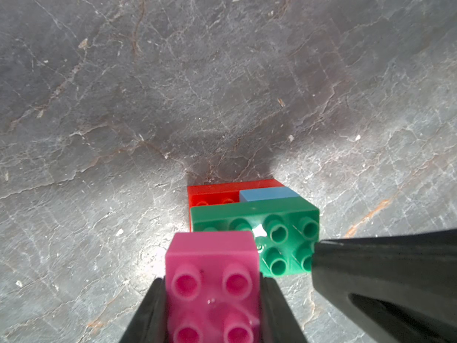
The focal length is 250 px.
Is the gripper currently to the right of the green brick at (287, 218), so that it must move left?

no

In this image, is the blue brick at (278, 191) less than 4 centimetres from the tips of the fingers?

no

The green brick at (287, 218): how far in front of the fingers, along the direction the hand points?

3.7 centimetres

